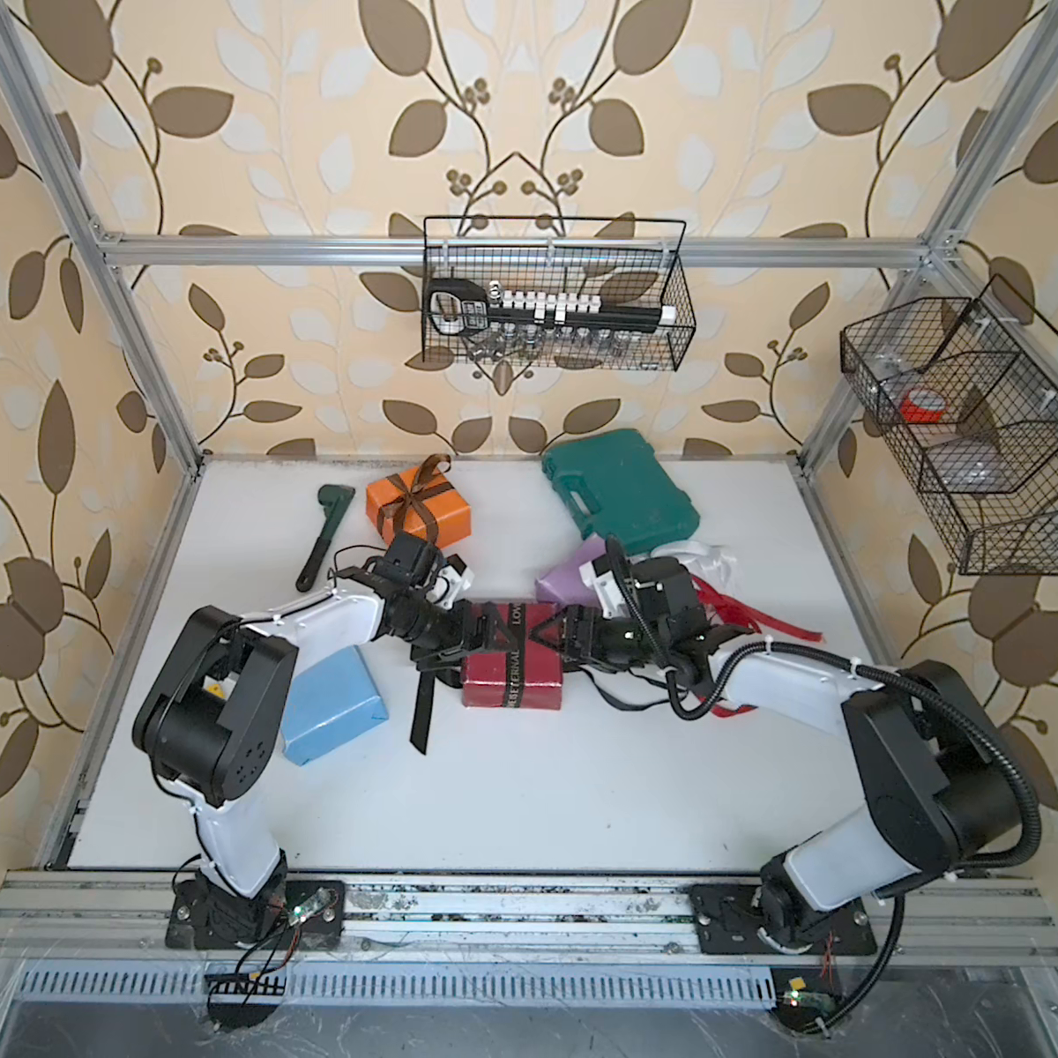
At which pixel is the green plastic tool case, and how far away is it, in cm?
(616, 488), 112.3 cm
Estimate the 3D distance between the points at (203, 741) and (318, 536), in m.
0.63
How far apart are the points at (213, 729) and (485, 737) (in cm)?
47.9
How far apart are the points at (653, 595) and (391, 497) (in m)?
0.48
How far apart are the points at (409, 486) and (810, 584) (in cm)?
67.1
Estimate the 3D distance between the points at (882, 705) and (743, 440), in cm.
84.5
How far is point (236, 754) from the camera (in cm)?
47.9
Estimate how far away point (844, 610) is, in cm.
102.4
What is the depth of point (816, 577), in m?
1.06
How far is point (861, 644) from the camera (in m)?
0.99
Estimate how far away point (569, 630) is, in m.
0.80
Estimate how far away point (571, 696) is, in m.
0.93
